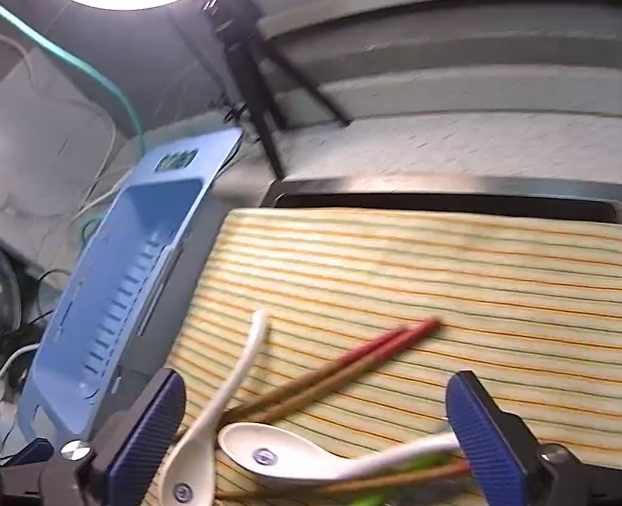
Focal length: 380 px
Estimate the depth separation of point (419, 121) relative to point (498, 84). About 69 mm.
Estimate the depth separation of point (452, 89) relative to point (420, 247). About 88 mm.
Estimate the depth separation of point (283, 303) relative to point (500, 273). About 67 mm.
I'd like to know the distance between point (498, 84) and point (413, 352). About 270 mm.
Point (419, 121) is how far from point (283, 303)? About 244 mm.
